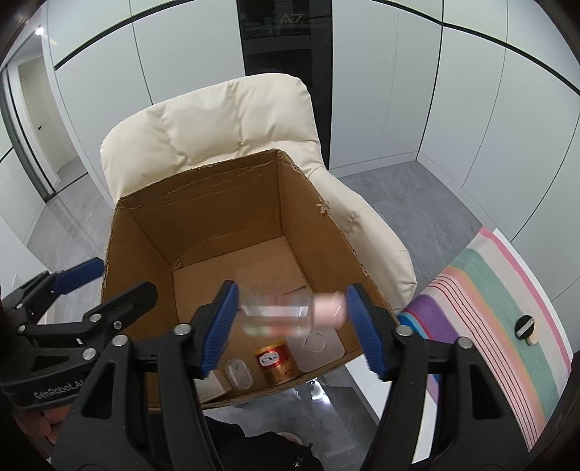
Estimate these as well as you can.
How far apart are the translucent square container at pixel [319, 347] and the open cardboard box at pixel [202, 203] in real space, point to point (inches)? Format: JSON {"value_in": 11.9}
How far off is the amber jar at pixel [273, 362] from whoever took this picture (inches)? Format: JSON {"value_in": 11.0}
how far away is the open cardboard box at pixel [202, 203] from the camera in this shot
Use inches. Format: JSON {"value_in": 13.9}
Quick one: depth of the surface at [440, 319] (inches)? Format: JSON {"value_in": 11.9}
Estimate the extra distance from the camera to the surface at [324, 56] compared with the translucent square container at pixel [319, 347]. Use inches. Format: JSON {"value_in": 15.8}
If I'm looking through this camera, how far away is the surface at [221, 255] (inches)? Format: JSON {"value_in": 18.0}
